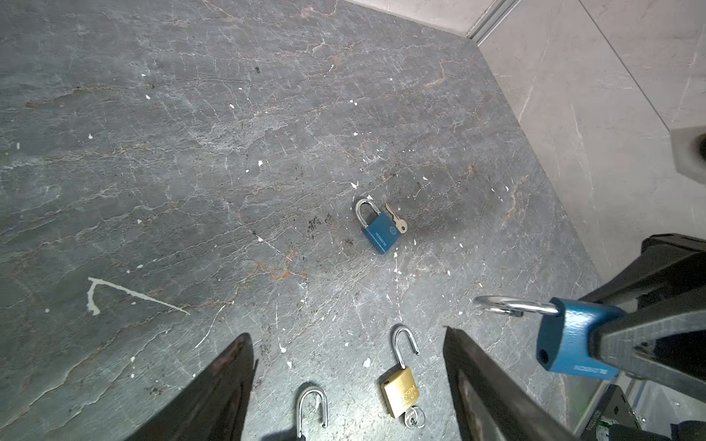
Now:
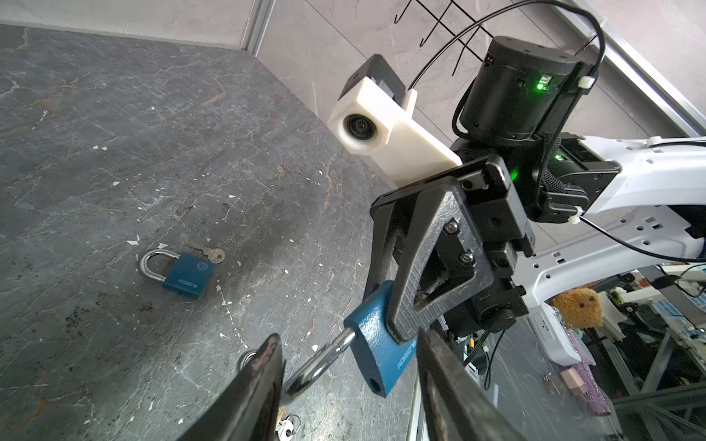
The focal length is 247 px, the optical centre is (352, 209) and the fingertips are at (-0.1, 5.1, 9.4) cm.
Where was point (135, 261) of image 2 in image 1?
[352, 201]
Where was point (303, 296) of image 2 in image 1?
[456, 306]
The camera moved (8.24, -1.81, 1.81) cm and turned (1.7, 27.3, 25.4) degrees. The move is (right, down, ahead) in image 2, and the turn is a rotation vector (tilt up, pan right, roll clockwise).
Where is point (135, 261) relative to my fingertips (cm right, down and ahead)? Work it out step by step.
In image 1: (352, 201)
Lens distortion: small
With the camera's turn undone = (352, 201) rotated by (-1.7, -27.3, -25.4) degrees = (227, 237)
Disparity in x = 227 − 135 = 92 px
Pixels from centre = 227 − 352 = -125 px
Depth = (focal length × move right − pixels from centre × move ahead) ÷ disparity = (247 × 8.24 − (-125) × 1.81) ÷ 92 = (2035.28 − (-226.25)) ÷ 92 = 2261.53 ÷ 92 = 24.6 cm
Right of the camera ≈ -21.6 cm
Down from the camera ≈ 4.9 cm
From the fingertips = (right, down, depth) − fingertips = (-21.6, 4.9, 24.6) − (-0.1, 5.1, 9.4) = (-21.5, -0.2, 15.2) cm
Would the fingertips close on that exact spot? no
